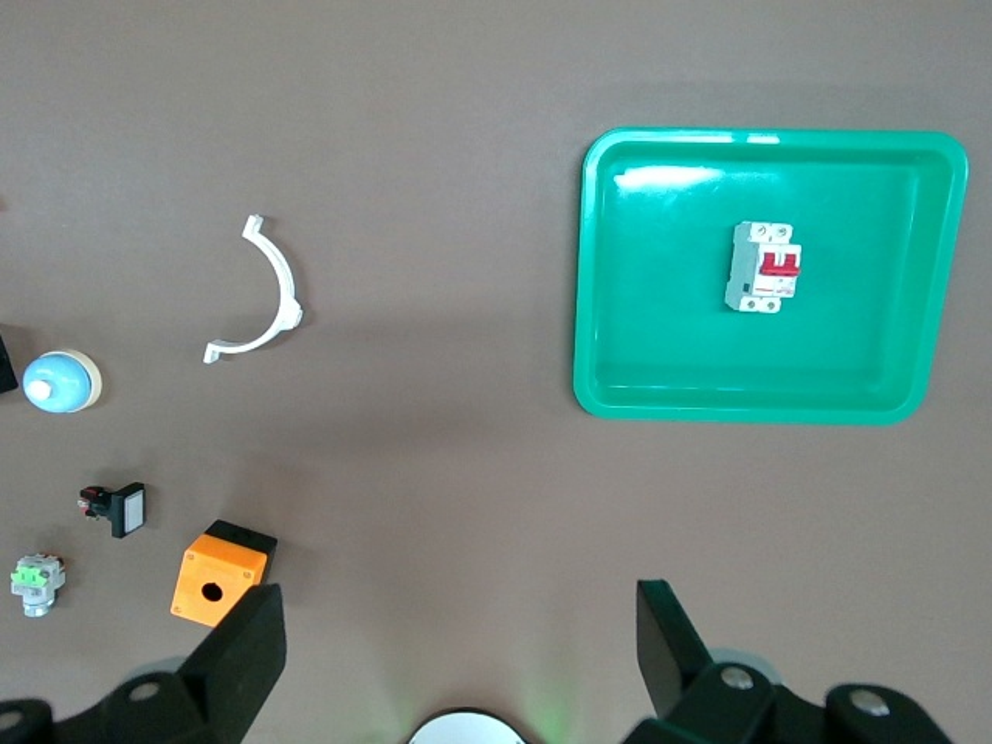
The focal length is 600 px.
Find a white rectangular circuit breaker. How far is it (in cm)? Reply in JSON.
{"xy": [764, 267], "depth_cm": 49.3}
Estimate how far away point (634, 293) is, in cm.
57.2
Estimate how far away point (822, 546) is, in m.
0.629
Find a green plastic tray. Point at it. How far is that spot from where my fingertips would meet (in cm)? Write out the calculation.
Where the fingertips would meet: pixel (460, 592), depth ~ 16.4 cm
Green plastic tray: pixel (620, 374), depth ~ 59.1 cm
Ahead = object depth - fingertip depth = 59.1 - 16.4 = 42.7 cm
Right of the fingertips ~ 13.0 cm
Down from the fingertips ~ -6.0 cm
Total distance = sqrt(ahead**2 + right**2 + down**2) = sqrt(42.7**2 + 13.0**2 + (-6.0)**2) = 45.0 cm
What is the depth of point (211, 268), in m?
0.580
